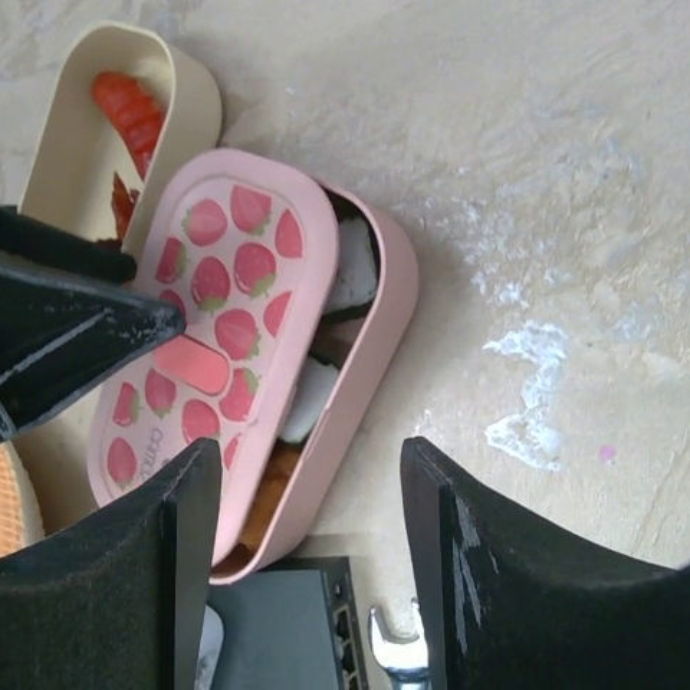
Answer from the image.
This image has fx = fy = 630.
The fingertips would come level with the wrench after a forward move of 1.0 centimetres.
Relative to the gripper, the wrench is on the right.
Only counting the approach direction, the food at (318, 374) is forward of the fingertip plane by 9.5 centimetres.
With the gripper as reference, the strawberry-print box at (237, 262) sits to the left.
